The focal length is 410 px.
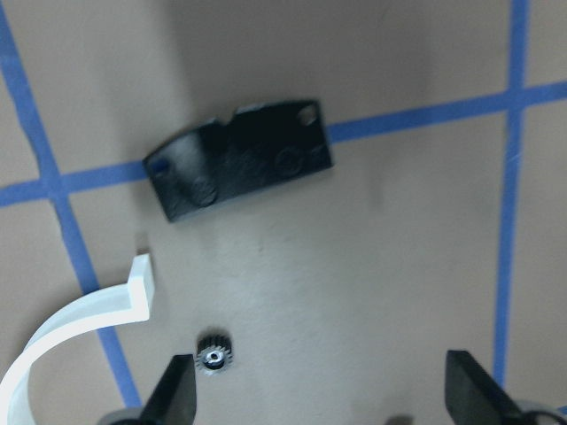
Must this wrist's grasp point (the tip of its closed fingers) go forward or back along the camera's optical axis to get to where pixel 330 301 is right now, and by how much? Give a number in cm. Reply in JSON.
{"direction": "forward", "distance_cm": 8.7}

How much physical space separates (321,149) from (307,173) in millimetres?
14

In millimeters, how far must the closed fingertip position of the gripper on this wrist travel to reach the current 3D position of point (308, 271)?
82

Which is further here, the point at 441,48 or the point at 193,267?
the point at 193,267

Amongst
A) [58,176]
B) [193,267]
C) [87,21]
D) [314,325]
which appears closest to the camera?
[87,21]

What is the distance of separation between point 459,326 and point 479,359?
1.36 inches

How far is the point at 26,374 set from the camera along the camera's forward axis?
0.232m

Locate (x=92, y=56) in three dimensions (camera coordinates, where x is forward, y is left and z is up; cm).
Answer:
(18.5, 8.7, 7.1)

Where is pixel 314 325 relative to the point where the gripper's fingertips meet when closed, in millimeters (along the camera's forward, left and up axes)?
(91, -5, -11)

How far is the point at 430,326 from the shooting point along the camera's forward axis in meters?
0.264

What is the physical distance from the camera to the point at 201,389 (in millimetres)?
257

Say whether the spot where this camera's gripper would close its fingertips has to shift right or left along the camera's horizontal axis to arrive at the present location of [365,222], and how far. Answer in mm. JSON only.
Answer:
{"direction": "right", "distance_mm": 33}

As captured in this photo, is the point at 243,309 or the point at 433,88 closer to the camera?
the point at 433,88

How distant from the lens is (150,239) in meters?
0.219

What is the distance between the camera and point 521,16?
0.669 feet

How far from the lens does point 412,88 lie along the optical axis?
8.24 inches

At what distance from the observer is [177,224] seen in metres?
0.218

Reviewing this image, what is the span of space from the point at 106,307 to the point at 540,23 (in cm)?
26.3

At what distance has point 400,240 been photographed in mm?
239

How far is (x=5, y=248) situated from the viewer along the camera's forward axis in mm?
210

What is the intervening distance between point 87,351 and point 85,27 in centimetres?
17.4

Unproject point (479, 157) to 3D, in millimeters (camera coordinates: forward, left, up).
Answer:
(228, -107, 32)

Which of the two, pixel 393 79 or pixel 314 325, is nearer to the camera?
pixel 393 79

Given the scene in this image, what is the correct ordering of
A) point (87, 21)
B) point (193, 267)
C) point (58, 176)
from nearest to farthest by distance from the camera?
point (87, 21)
point (58, 176)
point (193, 267)

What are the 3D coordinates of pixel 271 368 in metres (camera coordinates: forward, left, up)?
(0.259, 0.009, -0.097)

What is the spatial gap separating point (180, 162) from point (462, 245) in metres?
0.169

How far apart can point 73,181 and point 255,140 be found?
3.64 inches
